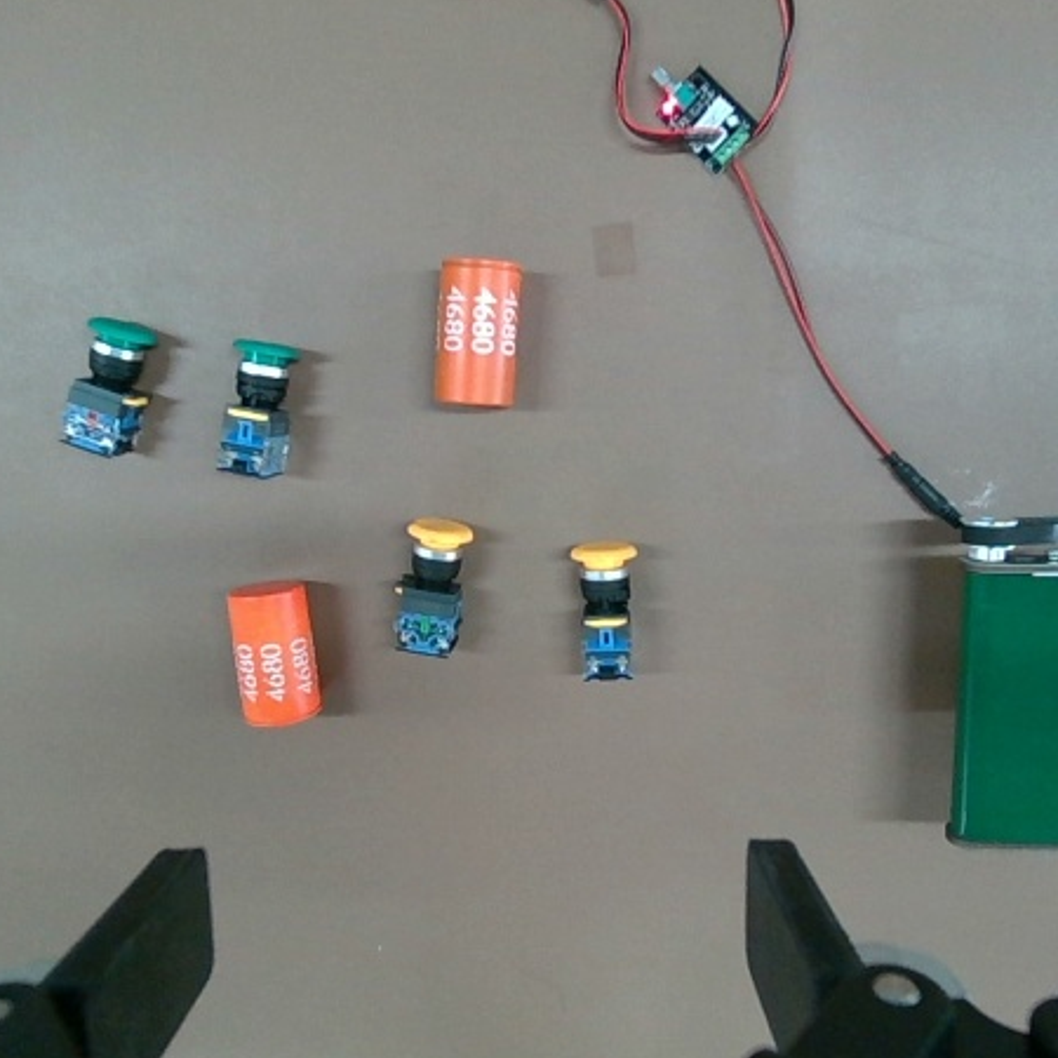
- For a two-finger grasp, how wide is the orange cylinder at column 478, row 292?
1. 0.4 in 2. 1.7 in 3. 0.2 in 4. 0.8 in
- 2.
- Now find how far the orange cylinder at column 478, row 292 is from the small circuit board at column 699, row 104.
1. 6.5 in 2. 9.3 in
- 1.
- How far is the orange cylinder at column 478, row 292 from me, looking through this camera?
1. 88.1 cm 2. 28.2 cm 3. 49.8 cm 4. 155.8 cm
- 3.
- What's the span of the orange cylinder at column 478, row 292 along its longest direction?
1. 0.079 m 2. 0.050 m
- 1.
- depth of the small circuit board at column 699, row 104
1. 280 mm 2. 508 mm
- 2.
